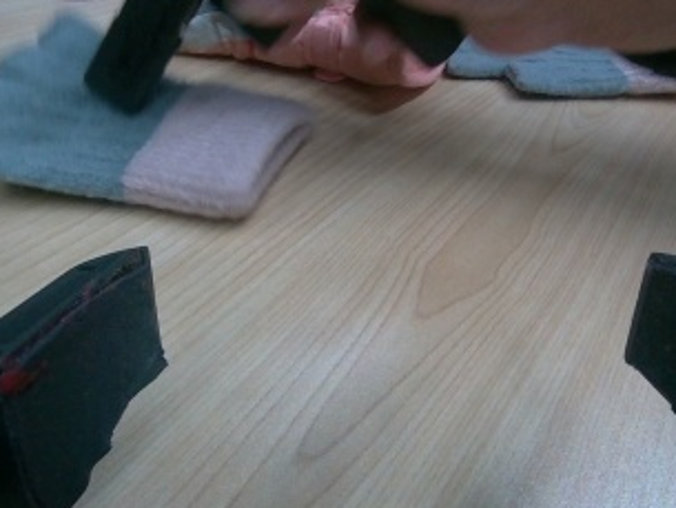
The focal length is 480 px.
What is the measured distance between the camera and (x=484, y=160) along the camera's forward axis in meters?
0.224

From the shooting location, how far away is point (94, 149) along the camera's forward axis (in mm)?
200

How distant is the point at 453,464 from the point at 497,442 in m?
0.014

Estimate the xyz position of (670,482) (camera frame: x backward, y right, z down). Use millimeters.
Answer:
(-119, 84, 58)

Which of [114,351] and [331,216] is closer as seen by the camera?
[114,351]

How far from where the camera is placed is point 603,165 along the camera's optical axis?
224mm

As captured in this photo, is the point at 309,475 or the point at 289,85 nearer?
the point at 309,475

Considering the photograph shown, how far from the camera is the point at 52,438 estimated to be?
61mm

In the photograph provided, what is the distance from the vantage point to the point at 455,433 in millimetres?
128

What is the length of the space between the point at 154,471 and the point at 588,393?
0.120m

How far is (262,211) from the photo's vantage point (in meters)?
0.193

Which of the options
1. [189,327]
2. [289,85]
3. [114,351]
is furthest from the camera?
[289,85]

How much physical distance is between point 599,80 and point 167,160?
0.238 meters

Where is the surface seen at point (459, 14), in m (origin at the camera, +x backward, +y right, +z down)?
(-0.179, 0.046, -0.091)

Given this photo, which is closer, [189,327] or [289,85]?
[189,327]

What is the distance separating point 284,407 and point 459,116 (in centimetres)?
18.5

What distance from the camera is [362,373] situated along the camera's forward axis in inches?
5.52

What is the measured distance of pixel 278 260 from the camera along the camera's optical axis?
0.173 m

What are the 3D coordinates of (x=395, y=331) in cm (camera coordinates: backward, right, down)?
(-15.2, 1.8, 2.4)

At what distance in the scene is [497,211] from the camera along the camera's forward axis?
0.197 meters

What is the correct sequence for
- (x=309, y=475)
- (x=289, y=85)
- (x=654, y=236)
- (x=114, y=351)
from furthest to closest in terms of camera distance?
(x=289, y=85) → (x=654, y=236) → (x=309, y=475) → (x=114, y=351)

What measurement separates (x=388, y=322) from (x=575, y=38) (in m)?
0.129

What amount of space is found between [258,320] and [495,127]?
0.166 m
